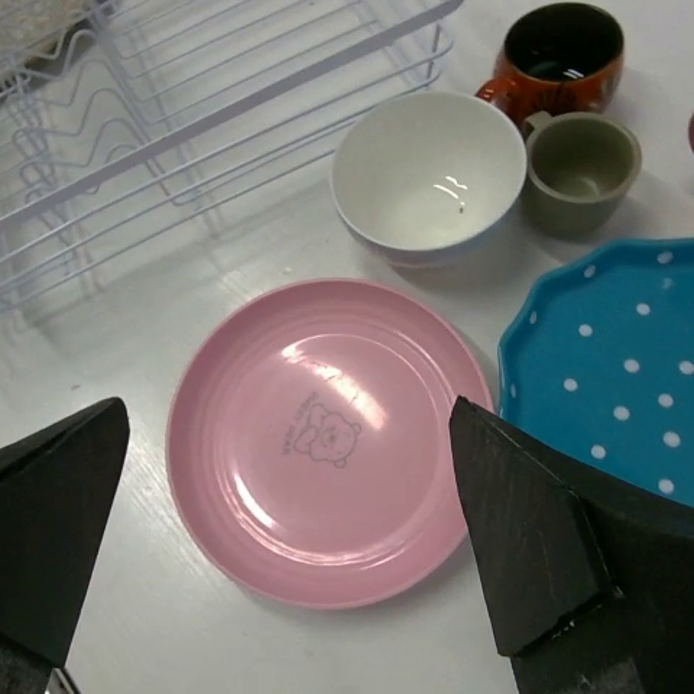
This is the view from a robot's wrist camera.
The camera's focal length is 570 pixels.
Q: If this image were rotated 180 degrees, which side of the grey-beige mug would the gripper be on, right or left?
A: Right
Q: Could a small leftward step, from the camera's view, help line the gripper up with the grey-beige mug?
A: No
